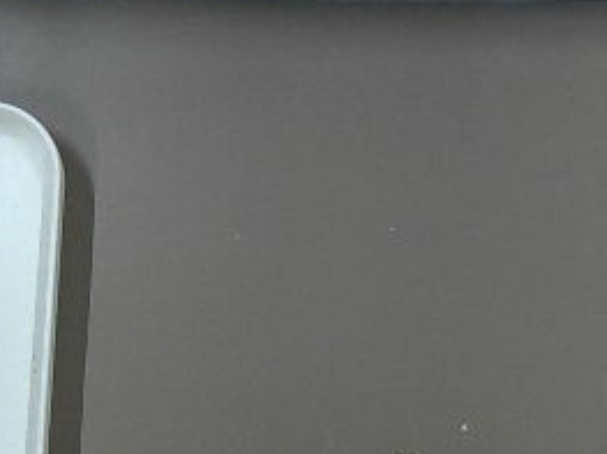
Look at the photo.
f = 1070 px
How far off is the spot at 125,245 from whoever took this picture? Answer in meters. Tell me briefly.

0.457 meters, roughly.

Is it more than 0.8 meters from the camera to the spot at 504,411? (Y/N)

N.

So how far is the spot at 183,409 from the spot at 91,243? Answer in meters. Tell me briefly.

Somewhere around 0.084 meters.

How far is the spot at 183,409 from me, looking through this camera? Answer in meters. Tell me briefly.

0.437 meters, roughly.

